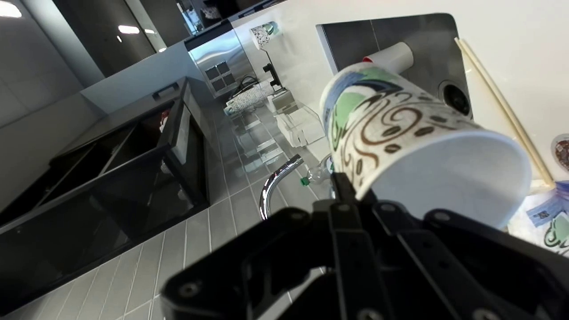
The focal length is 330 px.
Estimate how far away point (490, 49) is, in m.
0.396
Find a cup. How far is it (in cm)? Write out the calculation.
Position in the image: (265, 31)
Endpoints: (252, 39), (278, 29)
Span in the image = √((278 − 252)² + (39 − 29)²) = 28 px
True span ≈ 11.5 cm
Depth = focal length × true span / span in the image = 330 × 11.5 / 28 = 135.5 cm
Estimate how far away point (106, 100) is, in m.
3.262
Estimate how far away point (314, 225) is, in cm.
12.3
